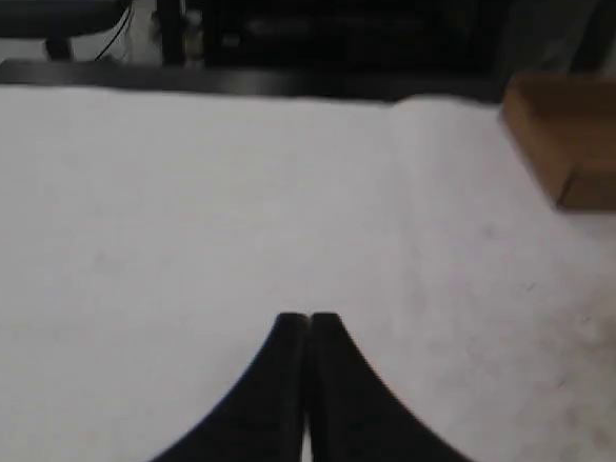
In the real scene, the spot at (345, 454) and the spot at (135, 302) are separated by 23.2 centimeters, point to point.
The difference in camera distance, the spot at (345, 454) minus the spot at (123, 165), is -30.9 centimeters.
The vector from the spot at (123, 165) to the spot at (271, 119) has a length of 12.8 centimeters.
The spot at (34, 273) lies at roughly 29.2 centimeters from the camera.
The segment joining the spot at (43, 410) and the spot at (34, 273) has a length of 9.2 centimeters.
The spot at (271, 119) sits 43.6 centimeters from the camera.
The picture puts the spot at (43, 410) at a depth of 22.9 centimeters.
